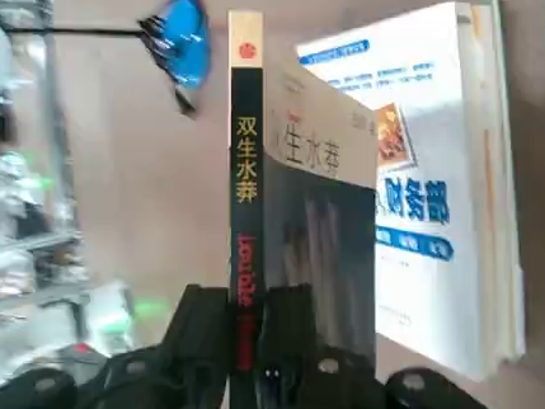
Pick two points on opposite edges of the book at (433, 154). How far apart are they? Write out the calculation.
Physical span ≈ 23.7 cm
Opposite edges: (394, 18), (496, 367)
Span in the image = √((496 - 394)² + (367 - 18)²) = 364 px
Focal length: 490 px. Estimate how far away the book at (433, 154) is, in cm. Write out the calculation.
Depth = focal length × physical span / span in the image = 490 × 23.7 / 364 = 31.9 cm
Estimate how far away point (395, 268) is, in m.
0.366
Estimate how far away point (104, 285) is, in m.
1.614
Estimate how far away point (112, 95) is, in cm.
119.3
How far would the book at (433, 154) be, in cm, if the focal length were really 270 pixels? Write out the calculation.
Depth = focal length × physical span / span in the image = 270 × 23.7 / 364 = 17.6 cm
